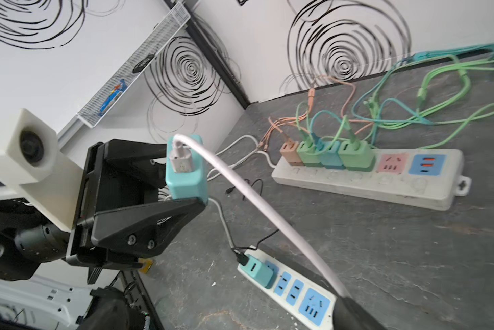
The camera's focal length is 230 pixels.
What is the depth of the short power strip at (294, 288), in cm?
31.5
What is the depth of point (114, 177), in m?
0.20
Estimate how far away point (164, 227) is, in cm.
19.4
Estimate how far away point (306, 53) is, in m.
0.66
